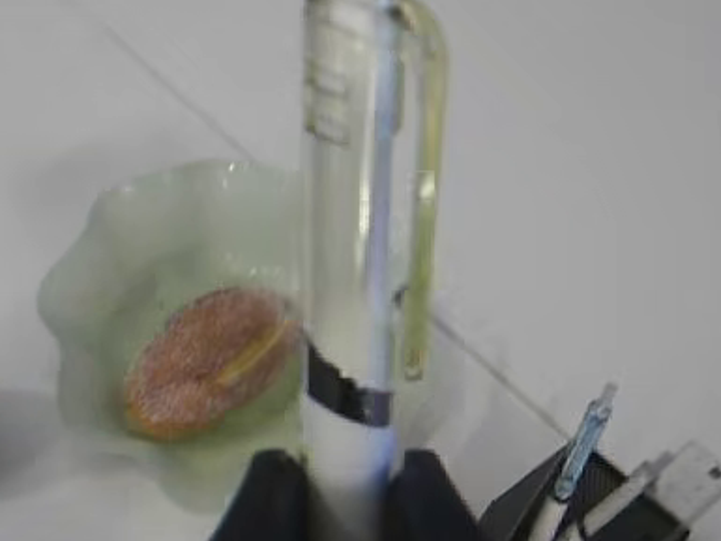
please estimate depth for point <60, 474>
around 49.0 cm
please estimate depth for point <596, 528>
around 46.3 cm
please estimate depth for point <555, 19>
around 78.8 cm
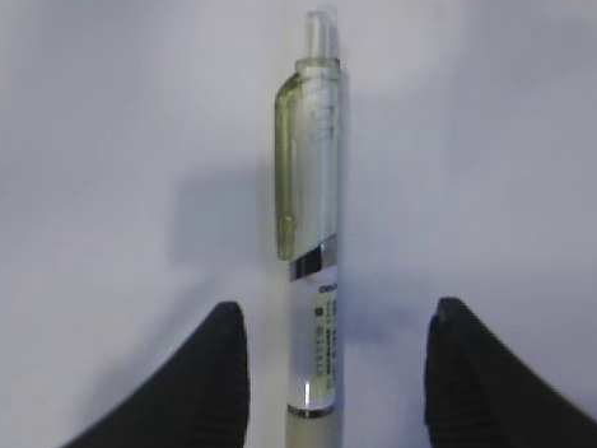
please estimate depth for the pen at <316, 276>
around 14.9 cm
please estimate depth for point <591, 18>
around 15.2 cm
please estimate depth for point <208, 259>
around 16.0 cm
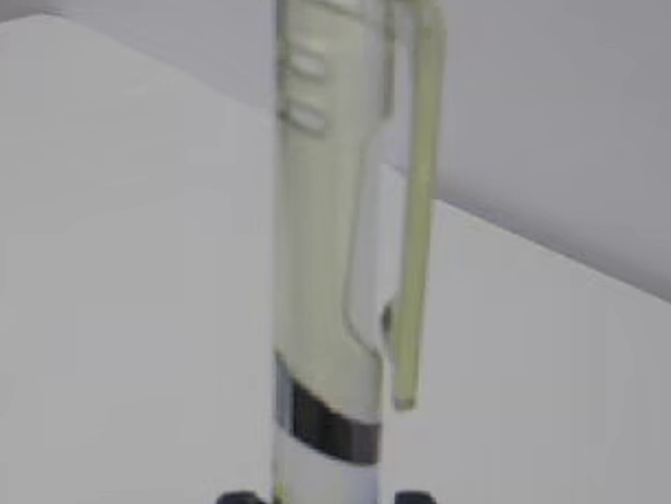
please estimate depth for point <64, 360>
around 63.6 cm
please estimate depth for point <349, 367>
around 10.8 cm
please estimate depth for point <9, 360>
around 62.4 cm
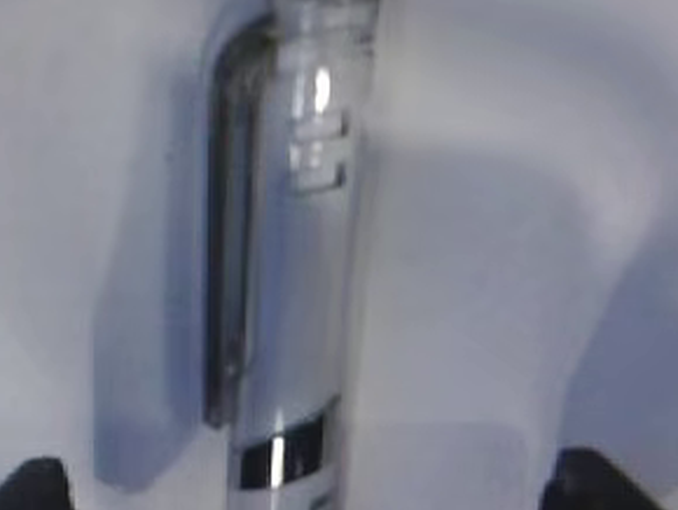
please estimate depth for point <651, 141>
around 11.2 cm
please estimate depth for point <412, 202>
around 11.6 cm
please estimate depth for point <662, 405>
around 12.1 cm
